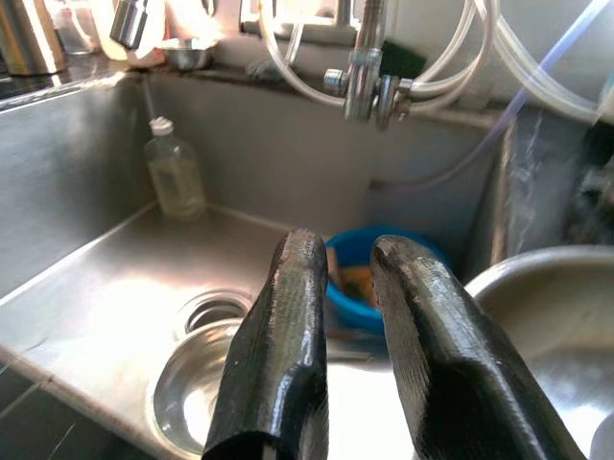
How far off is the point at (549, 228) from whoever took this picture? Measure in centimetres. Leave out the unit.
23.5
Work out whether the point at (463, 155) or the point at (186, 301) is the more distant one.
point at (186, 301)
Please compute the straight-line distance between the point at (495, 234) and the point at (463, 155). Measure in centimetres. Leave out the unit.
22.5
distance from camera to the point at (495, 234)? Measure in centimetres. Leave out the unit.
23.6
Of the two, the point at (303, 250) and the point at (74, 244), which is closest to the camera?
point at (303, 250)
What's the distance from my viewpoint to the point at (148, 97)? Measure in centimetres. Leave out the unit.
60.6
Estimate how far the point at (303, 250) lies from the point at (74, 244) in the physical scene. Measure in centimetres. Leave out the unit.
58.8
